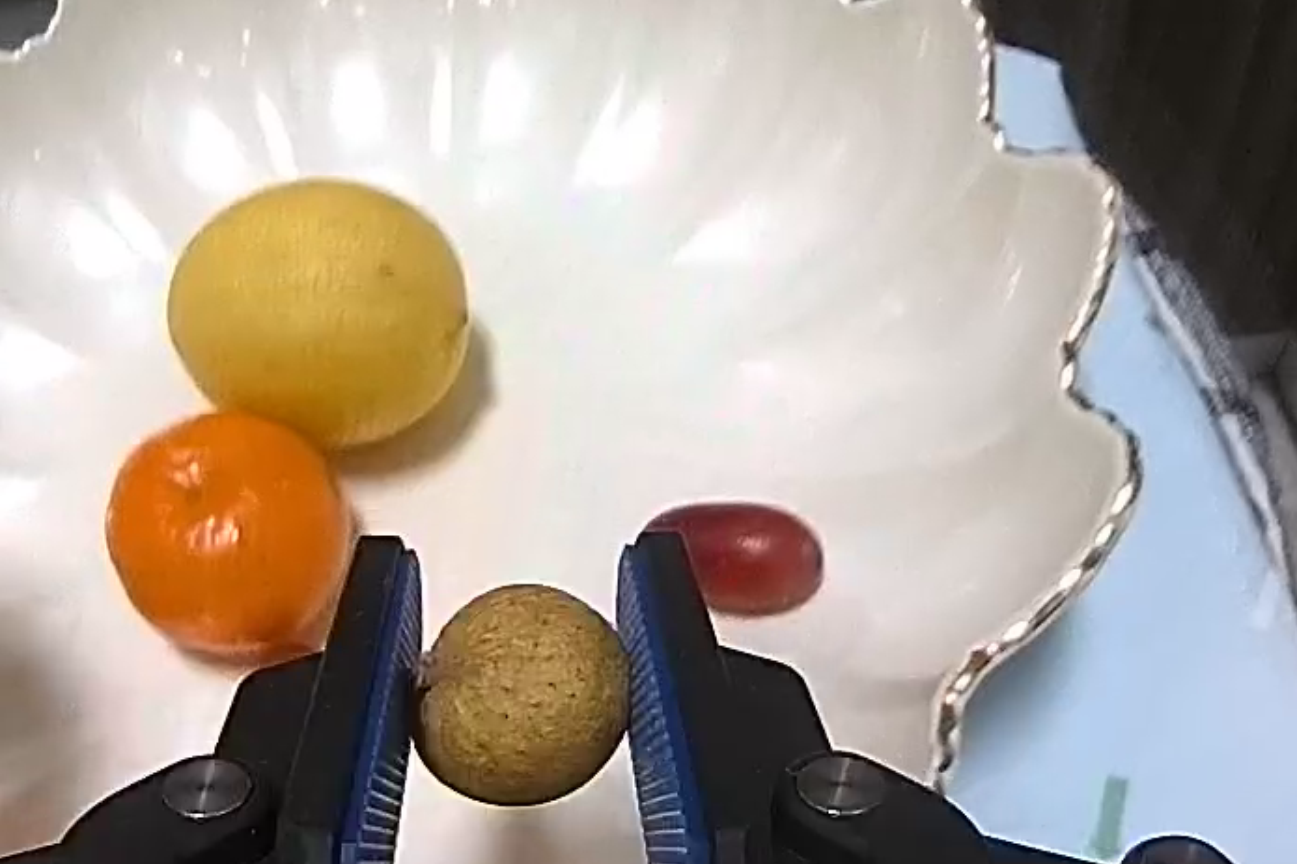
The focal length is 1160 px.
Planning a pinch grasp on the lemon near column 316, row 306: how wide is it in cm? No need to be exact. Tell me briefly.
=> The width across the lemon near column 316, row 306 works out to 6cm.
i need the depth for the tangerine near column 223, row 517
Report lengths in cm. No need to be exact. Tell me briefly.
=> The tangerine near column 223, row 517 lies at roughly 19cm from the camera.
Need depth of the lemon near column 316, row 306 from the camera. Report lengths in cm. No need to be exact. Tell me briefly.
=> In this image, the depth of the lemon near column 316, row 306 is roughly 21cm.
